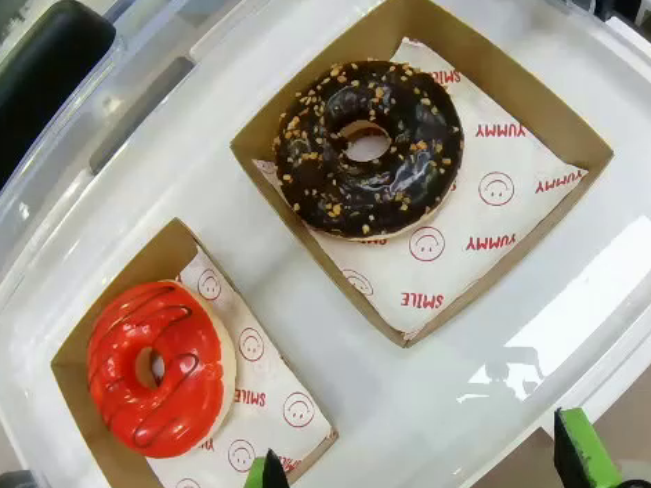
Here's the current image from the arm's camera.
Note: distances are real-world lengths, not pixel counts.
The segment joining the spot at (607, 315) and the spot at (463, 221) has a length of 0.083 meters.
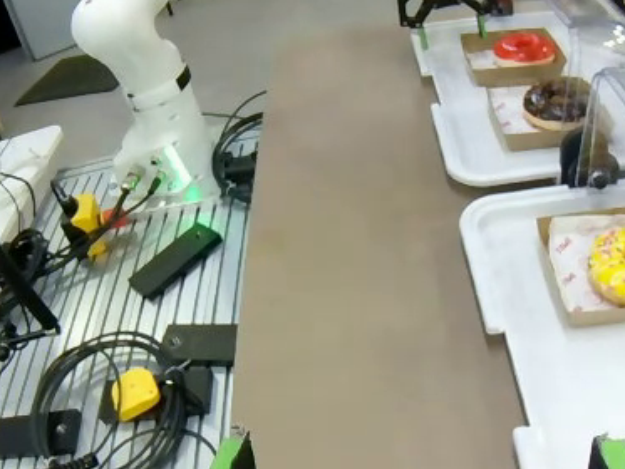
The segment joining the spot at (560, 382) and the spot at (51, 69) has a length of 4.353 meters.
